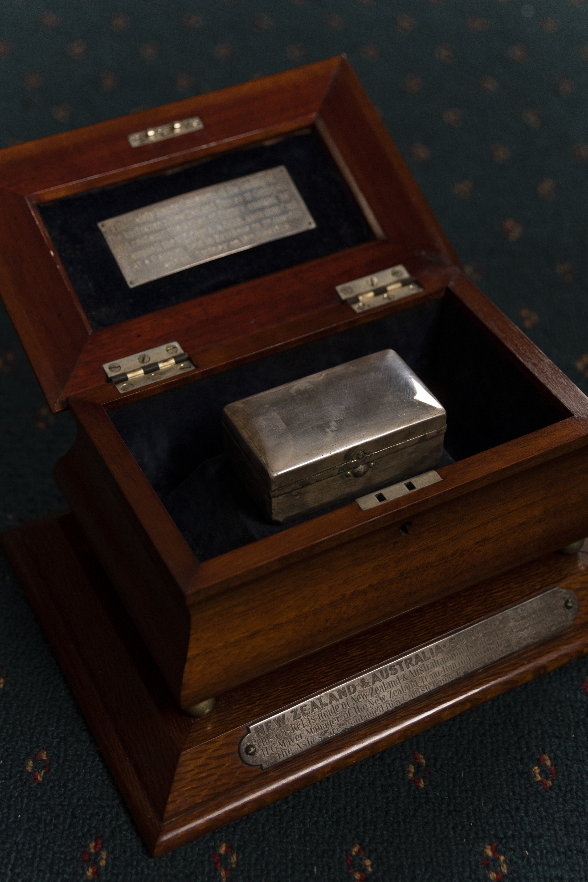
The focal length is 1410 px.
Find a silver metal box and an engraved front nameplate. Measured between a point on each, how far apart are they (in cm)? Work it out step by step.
Silver metal box: pixel (333, 436), depth ≈ 52.8 cm
Engraved front nameplate: pixel (406, 677), depth ≈ 56.5 cm
Gap across the image ≈ 10.1 cm
Depth gap = 56.5 - 52.8 = 3.7 cm
Distance = √(gap across the image² + depth gap²) = √(10.1² + 3.7²) = 10.8 cm
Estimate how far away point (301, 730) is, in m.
0.552
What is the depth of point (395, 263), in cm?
58.5
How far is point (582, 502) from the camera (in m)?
0.554
